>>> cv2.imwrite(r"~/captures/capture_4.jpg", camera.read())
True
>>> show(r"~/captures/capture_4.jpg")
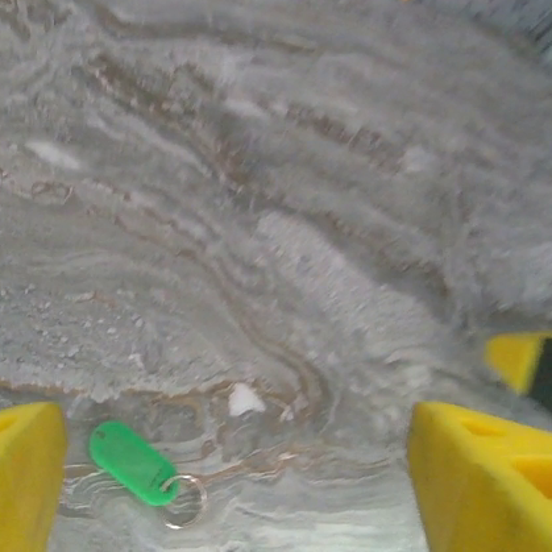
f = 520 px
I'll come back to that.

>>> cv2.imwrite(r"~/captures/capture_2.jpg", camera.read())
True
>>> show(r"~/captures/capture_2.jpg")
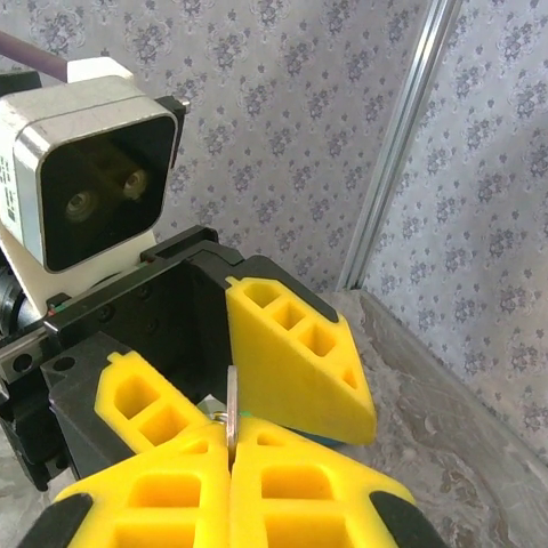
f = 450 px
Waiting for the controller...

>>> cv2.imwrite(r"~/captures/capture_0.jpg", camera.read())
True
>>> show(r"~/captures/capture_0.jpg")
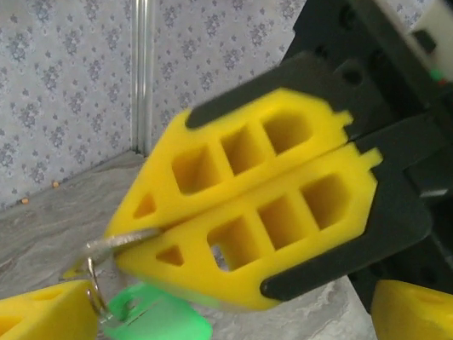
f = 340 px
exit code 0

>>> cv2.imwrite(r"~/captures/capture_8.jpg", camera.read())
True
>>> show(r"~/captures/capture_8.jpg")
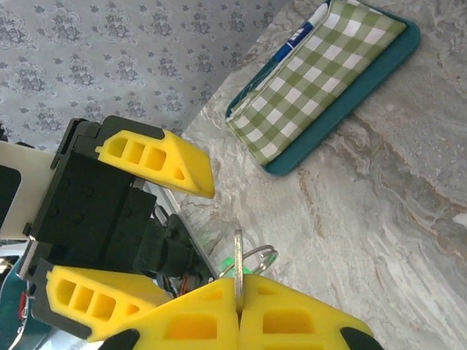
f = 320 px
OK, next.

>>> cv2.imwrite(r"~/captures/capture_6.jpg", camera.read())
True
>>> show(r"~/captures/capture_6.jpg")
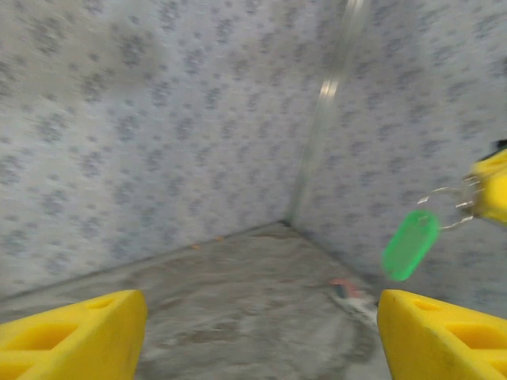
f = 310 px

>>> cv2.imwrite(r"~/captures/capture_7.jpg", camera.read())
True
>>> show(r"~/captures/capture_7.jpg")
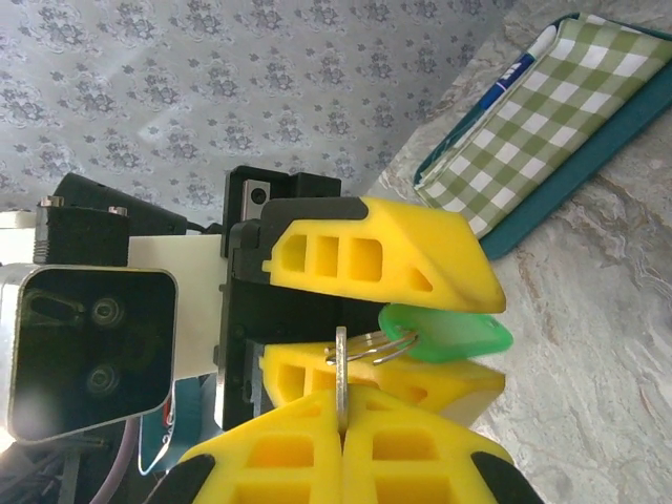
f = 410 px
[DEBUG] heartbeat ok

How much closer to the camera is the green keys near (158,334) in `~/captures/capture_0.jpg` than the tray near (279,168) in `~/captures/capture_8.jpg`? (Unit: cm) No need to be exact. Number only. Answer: 43
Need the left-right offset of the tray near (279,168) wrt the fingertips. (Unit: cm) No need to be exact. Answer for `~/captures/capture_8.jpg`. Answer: 7 to the right
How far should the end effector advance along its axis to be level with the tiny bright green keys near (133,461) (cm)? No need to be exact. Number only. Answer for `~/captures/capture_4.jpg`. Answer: 10
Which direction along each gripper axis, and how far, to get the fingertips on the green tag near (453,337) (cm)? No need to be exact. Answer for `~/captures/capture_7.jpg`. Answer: 3 to the right; 1 up; 2 forward
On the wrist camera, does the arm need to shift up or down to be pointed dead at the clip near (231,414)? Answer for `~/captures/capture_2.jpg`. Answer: up
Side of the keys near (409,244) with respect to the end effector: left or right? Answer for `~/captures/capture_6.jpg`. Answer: right
